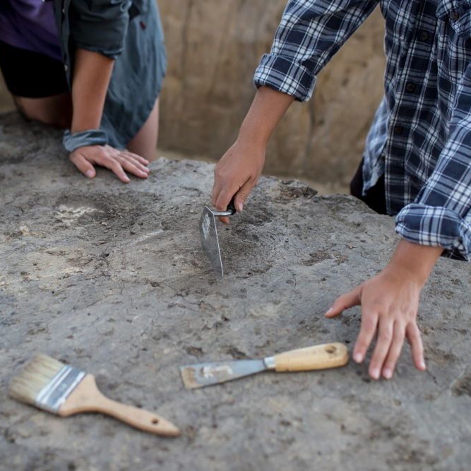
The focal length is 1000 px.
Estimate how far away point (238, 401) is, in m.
1.226
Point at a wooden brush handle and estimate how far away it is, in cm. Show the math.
Pixel: (113, 409)
Endpoints: (70, 395), (179, 431)
Span in the image = sqrt((179 - 70)^2 + (431 - 395)^2) = 115 px
Actual span: about 13.7 cm
Depth = focal length * actual span / span in the image = 1000 * 13.7 / 115 = 119.1 cm
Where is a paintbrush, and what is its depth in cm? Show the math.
Pixel: (77, 396)
Endpoints: (19, 375), (180, 431)
Span in the image = sqrt((180 - 19)^2 + (431 - 375)^2) = 170 px
Actual span: about 20.6 cm
Depth = focal length * actual span / span in the image = 1000 * 20.6 / 170 = 121.2 cm
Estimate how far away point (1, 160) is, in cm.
184.7
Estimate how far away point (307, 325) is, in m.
1.352
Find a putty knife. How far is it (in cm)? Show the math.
Pixel: (258, 366)
Endpoints: (181, 377), (346, 353)
Span in the image = sqrt((346 - 181)^2 + (377 - 353)^2) = 167 px
Actual span: about 20.9 cm
Depth = focal length * actual span / span in the image = 1000 * 20.9 / 167 = 125.1 cm
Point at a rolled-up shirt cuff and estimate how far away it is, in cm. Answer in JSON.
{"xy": [438, 229], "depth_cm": 119.0}
